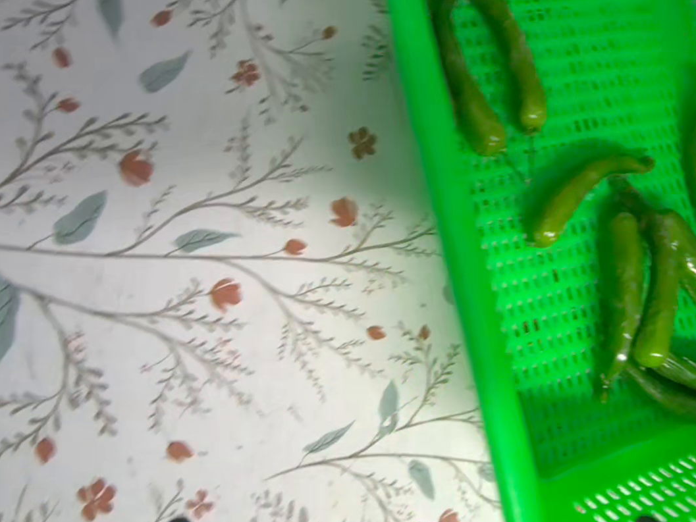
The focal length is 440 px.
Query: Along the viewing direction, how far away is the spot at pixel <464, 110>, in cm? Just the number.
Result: 23.9
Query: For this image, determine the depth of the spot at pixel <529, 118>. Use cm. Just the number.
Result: 24.0
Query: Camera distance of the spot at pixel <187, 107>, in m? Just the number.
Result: 0.250
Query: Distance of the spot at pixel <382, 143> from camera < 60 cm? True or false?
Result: true
